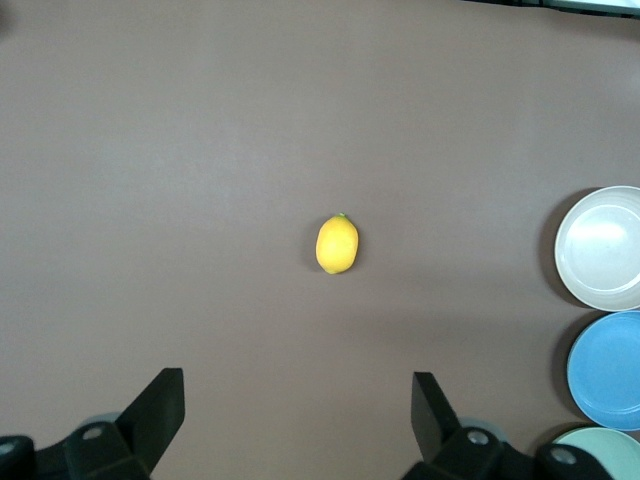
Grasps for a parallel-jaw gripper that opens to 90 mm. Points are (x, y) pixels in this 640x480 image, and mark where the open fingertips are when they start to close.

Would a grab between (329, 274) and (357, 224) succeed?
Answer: Yes

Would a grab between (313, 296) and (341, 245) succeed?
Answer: No

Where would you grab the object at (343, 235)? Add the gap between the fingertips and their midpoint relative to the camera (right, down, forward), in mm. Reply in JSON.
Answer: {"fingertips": [[310, 243], [362, 243]], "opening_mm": 81, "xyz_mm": [21, -1, 603]}

